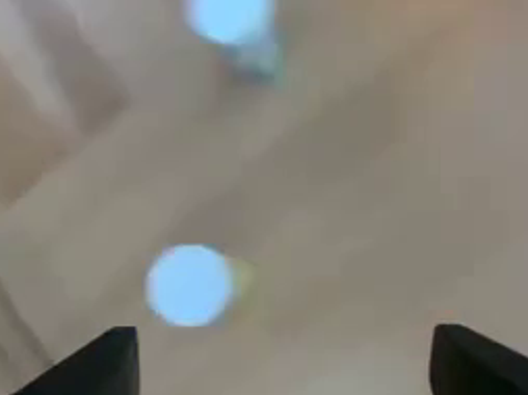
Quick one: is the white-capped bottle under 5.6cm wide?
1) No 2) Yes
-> 2) Yes
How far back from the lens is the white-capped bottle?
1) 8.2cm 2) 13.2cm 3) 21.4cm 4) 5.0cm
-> 3) 21.4cm
